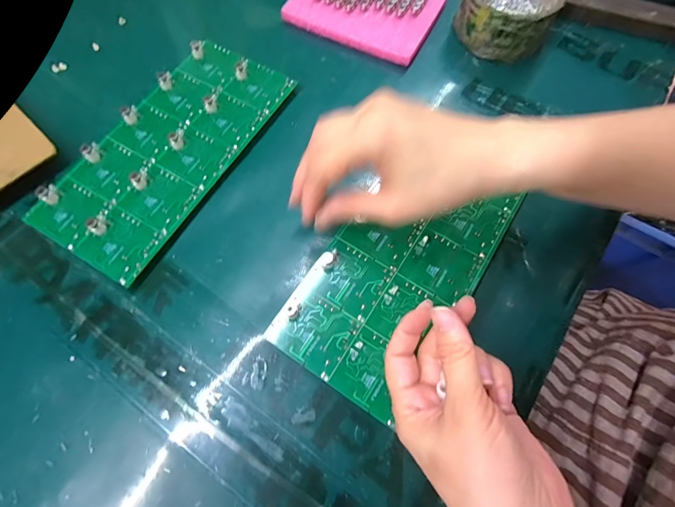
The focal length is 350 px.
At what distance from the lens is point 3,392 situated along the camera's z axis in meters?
0.231

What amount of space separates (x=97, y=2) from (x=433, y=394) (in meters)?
0.497

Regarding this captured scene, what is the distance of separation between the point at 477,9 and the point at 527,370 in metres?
0.317

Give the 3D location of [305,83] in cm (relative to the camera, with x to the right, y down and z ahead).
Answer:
(-3.1, -16.6, 33.9)

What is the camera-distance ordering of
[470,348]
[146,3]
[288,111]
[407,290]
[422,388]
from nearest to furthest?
[470,348] < [422,388] < [407,290] < [288,111] < [146,3]

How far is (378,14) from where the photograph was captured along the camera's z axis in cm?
35.4

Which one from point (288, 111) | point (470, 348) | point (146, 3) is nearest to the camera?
point (470, 348)

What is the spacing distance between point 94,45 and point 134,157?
15.3cm

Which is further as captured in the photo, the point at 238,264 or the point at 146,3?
the point at 146,3

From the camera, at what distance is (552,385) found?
0.307m

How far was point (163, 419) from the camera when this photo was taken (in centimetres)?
22.7

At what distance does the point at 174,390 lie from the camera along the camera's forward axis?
0.233m

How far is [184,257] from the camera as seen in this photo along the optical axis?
268mm

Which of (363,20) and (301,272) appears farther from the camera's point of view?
(363,20)

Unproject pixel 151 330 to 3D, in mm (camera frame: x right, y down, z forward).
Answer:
(-133, 55, 249)

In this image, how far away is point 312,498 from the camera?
0.699 ft

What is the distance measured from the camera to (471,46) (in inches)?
13.72

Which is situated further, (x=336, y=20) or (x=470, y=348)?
(x=336, y=20)

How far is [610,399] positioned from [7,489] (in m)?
0.415

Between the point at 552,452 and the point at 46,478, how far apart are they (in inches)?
13.77

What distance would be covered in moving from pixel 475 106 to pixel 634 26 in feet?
0.642

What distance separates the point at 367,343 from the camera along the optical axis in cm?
23.9

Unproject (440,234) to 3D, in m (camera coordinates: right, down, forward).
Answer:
(0.080, -0.014, 0.270)
